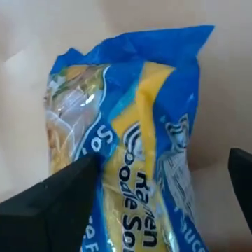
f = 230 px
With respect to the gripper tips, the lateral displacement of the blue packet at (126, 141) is 0.6 inches left.
